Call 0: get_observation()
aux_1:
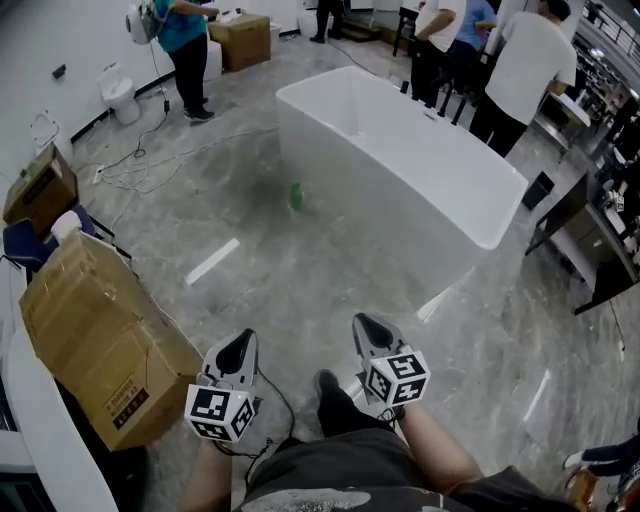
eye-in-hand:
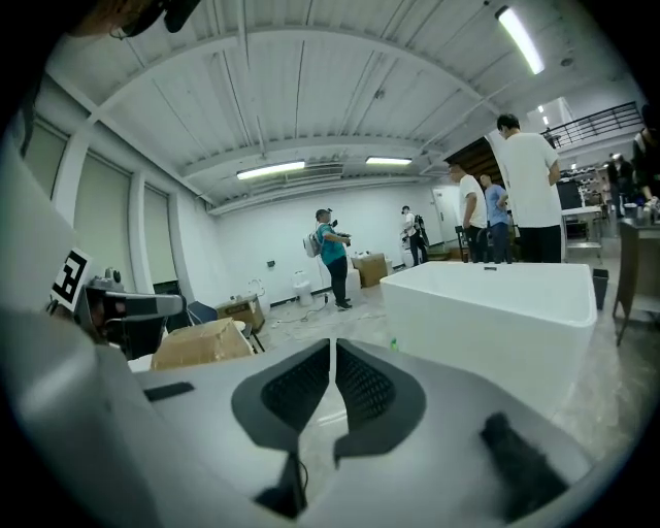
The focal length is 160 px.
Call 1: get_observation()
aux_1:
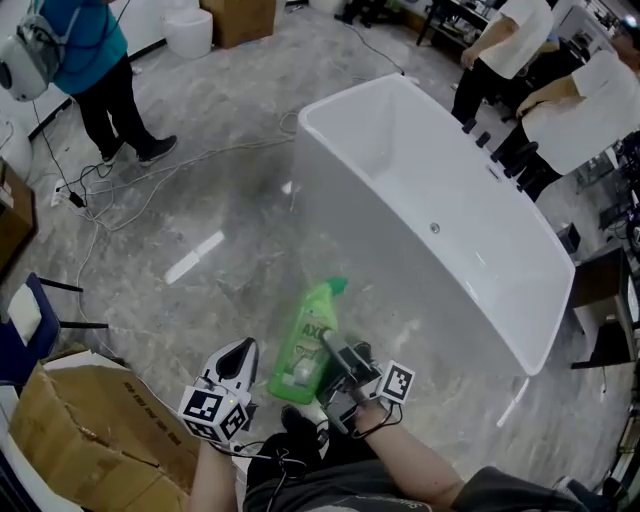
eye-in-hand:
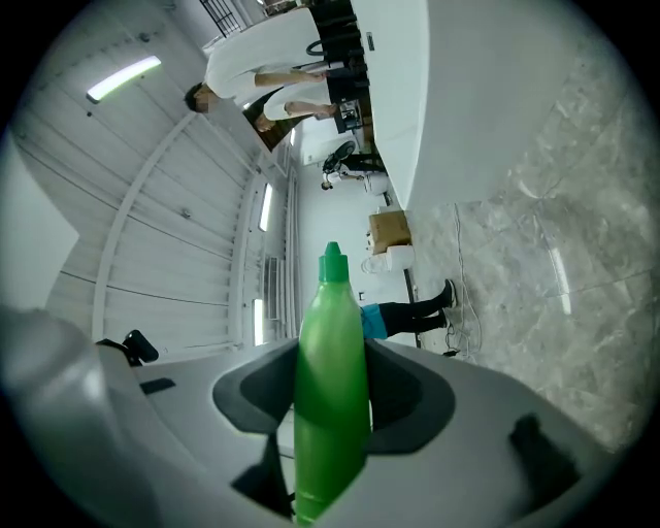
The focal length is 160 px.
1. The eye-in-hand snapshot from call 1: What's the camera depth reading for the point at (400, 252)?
2.55 metres.
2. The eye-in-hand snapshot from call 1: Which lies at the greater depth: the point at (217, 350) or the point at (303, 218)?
The point at (303, 218).
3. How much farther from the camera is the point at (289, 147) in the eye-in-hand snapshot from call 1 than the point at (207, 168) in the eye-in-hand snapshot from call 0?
2.63 metres.
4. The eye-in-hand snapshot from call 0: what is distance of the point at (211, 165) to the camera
1.83 metres.
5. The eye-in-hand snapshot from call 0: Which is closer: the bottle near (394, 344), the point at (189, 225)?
The bottle near (394, 344).
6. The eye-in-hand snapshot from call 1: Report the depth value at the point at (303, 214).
4.27 metres.
